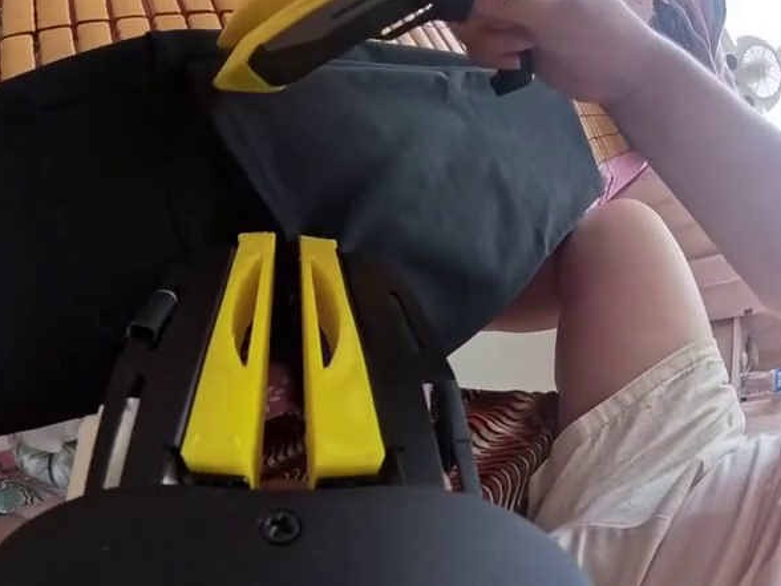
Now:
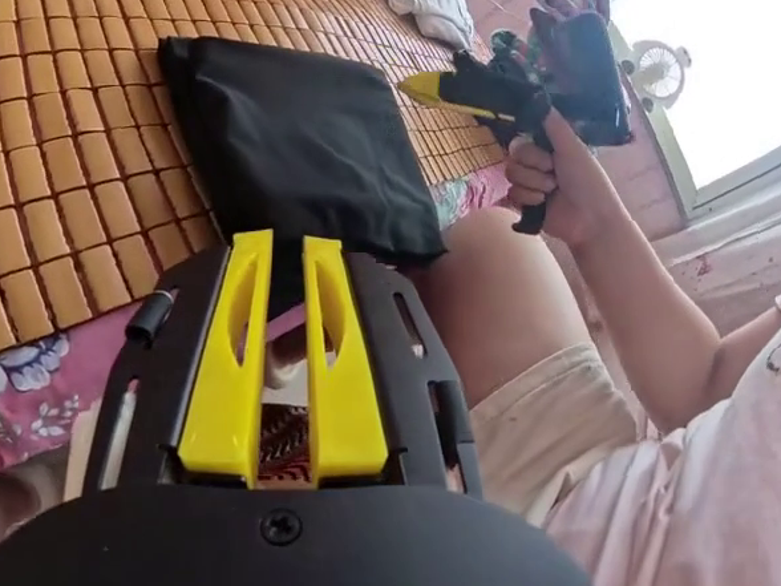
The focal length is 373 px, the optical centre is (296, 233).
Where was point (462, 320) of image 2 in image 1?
[601, 306]
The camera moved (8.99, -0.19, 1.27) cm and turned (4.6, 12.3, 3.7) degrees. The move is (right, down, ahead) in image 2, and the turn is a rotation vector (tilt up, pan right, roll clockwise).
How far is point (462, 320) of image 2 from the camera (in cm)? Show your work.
Match in image 1: (601, 306)
Lens distortion: too large to triangulate
Depth ≈ 38.5 cm
